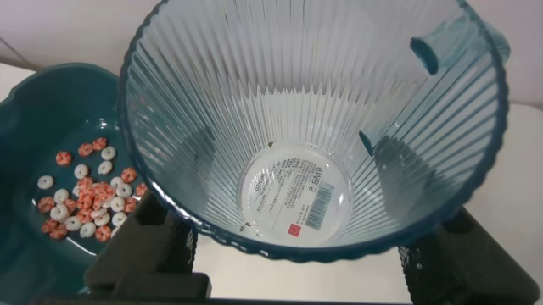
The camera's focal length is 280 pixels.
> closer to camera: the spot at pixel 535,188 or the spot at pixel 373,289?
The spot at pixel 373,289
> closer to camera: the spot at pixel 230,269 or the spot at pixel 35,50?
The spot at pixel 230,269
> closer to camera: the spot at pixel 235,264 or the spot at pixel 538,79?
The spot at pixel 235,264
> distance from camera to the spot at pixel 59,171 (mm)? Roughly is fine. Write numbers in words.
Three hundred twenty-seven millimetres
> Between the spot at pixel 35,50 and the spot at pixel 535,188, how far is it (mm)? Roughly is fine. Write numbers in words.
Seven hundred thirty-two millimetres
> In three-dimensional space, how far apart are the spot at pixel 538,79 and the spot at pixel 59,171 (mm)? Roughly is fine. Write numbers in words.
Six hundred eighteen millimetres
